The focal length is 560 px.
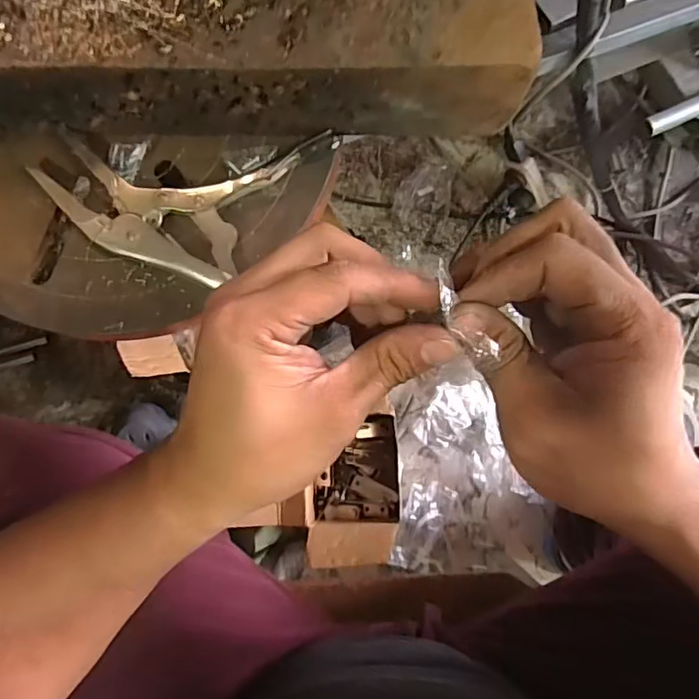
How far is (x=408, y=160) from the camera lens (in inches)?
36.51

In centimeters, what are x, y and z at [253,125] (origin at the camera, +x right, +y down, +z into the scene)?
(-6.3, -14.8, 35.2)

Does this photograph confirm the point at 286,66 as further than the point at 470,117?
No

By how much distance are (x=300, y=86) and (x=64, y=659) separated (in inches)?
12.96

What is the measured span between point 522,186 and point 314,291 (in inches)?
27.38

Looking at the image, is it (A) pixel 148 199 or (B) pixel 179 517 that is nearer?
(B) pixel 179 517

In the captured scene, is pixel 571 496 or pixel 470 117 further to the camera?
pixel 470 117

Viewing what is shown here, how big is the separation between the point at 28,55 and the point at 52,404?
0.717 meters

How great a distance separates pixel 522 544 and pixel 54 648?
0.710 metres

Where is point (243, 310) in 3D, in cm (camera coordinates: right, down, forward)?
(-4.4, -1.8, 22.7)

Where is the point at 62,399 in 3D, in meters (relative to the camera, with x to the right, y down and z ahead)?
(-0.463, 0.073, 0.894)

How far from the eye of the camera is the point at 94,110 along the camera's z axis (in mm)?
341

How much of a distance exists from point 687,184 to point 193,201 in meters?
0.856

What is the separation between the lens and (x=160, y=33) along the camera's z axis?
0.963 ft

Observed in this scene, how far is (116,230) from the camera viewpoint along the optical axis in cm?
35.0

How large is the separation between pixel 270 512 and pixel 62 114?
571mm

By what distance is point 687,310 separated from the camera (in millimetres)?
871

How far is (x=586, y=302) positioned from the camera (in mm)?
223

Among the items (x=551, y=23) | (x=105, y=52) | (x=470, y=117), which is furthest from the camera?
(x=551, y=23)

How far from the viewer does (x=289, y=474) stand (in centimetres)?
25.0

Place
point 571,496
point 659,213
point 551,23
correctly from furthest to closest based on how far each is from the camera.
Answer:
1. point 659,213
2. point 551,23
3. point 571,496

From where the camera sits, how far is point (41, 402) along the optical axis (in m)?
0.892

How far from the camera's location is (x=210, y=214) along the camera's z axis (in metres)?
0.355
